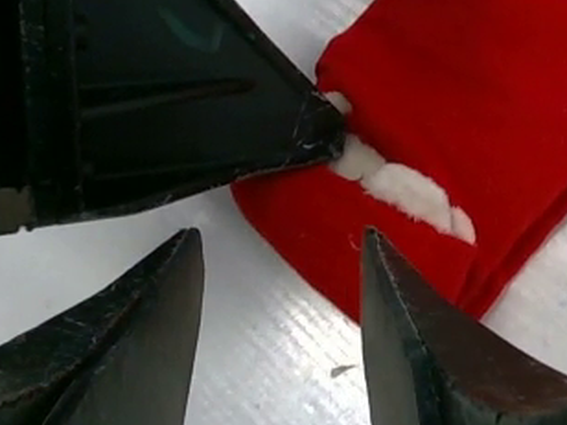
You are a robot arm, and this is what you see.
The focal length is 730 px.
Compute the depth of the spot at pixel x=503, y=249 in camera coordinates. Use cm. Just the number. 17.4
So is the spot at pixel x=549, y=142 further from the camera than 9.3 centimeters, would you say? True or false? True
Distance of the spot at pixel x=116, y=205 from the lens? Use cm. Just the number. 15.4
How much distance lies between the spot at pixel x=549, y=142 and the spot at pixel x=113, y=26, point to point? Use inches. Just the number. 4.2
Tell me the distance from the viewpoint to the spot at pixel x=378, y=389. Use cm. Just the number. 10.3
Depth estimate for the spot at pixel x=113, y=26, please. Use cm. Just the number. 14.5
